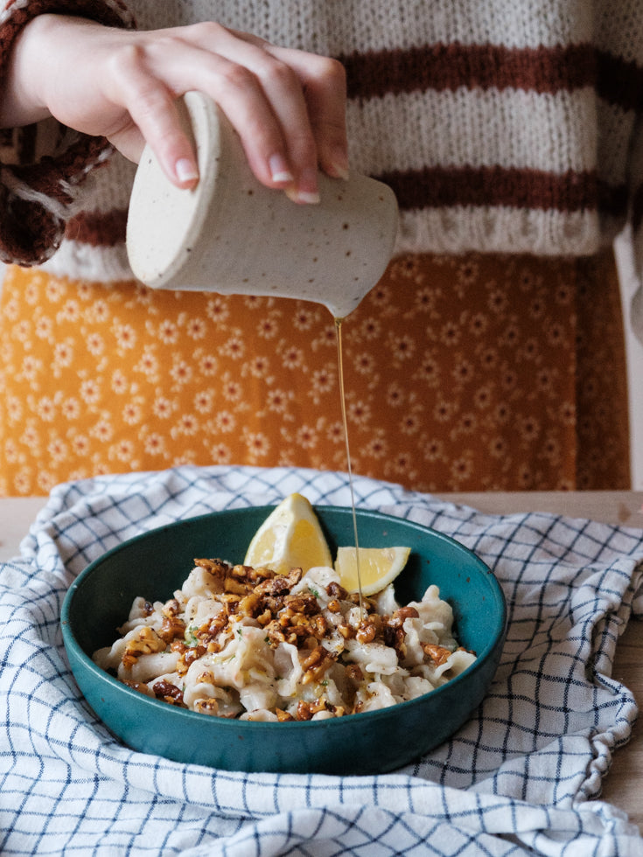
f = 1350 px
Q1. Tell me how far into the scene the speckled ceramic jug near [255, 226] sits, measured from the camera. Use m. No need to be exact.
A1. approximately 0.54 m

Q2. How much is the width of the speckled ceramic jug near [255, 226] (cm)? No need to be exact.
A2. approximately 7 cm

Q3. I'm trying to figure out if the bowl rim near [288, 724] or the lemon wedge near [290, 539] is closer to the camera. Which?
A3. the bowl rim

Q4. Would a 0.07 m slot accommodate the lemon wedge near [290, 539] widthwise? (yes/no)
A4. yes

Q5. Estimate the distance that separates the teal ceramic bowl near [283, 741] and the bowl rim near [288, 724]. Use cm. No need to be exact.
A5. approximately 1 cm

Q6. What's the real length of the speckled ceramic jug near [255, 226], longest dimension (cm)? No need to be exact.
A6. approximately 11 cm

